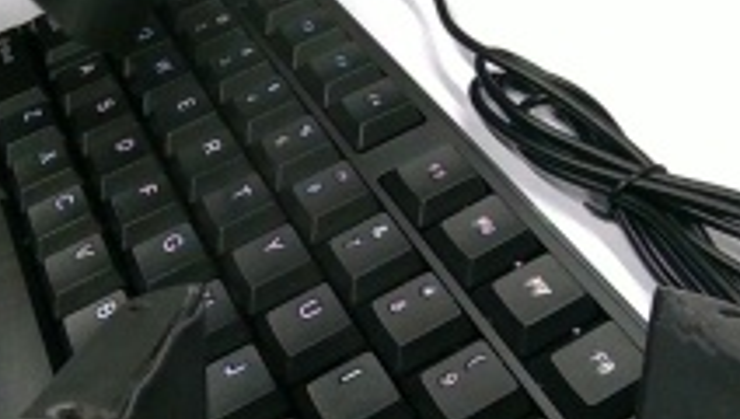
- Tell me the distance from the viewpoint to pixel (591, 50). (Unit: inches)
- About 8.9 in.
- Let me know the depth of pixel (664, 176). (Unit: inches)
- I'd estimate 6.9 in.
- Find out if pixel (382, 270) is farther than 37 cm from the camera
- Nope
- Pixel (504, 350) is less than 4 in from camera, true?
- Nope
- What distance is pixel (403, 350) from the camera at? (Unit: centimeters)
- Somewhere near 14.3 cm.
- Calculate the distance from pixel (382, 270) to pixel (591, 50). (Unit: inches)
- Straight line: 4.3 in.
